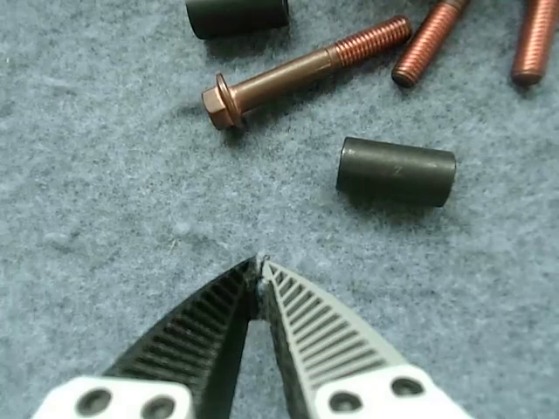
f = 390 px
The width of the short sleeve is 18 mm.
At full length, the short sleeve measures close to 34 mm.
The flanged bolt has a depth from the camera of 136 mm.
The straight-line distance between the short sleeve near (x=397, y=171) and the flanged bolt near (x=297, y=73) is 48 mm.
